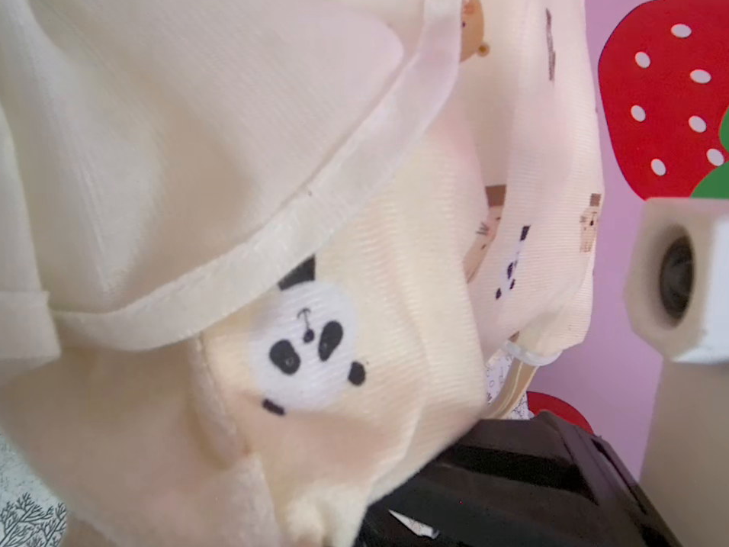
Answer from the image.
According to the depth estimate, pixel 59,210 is 8cm from the camera.
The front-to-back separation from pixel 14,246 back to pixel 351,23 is 2cm.
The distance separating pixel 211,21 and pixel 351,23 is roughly 3cm.
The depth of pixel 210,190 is 9cm.
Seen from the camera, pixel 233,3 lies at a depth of 9cm.
